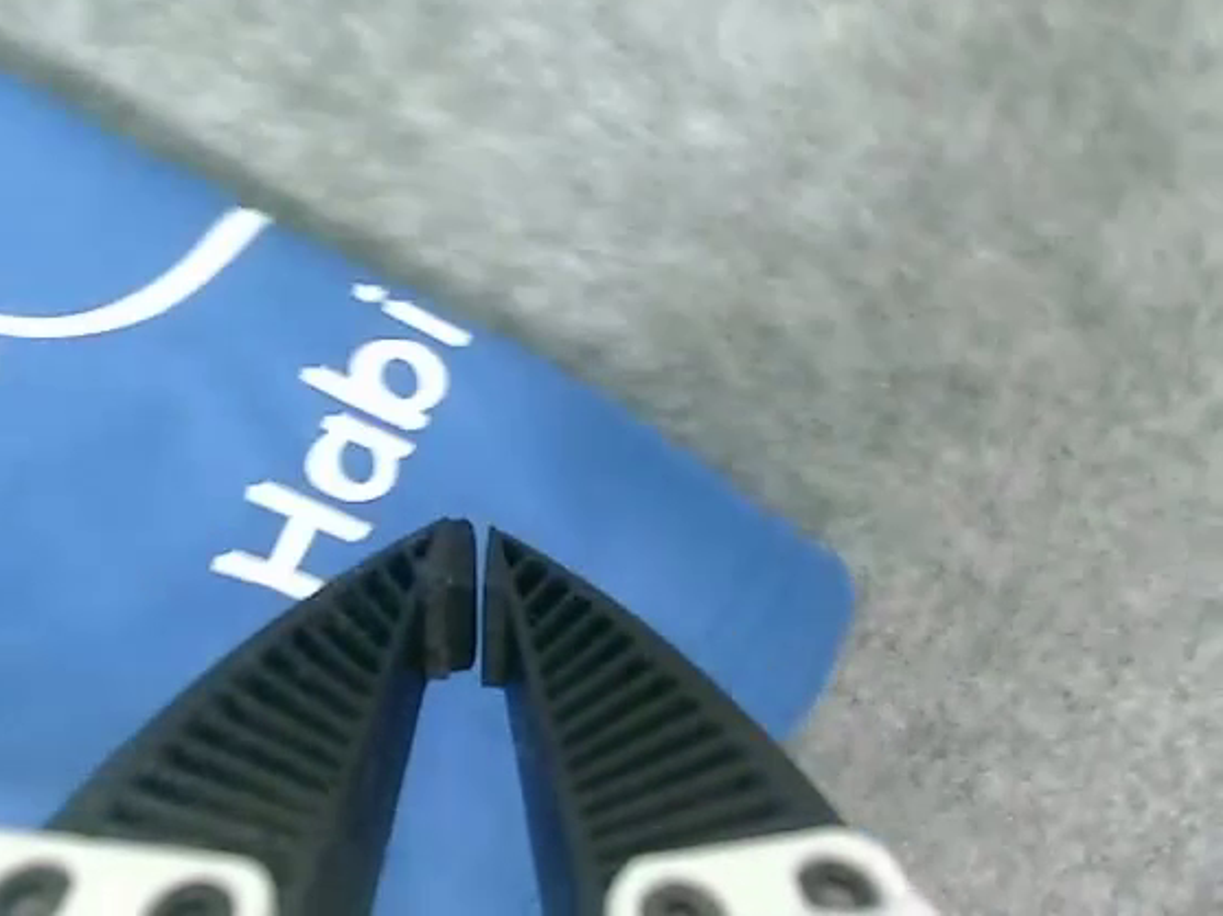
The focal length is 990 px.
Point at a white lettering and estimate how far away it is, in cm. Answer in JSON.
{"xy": [336, 459], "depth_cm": 16.6}
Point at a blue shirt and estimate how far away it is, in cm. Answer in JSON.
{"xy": [86, 524], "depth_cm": 16.4}
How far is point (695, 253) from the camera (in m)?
0.167
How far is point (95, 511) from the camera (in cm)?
16.4
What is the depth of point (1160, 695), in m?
0.192
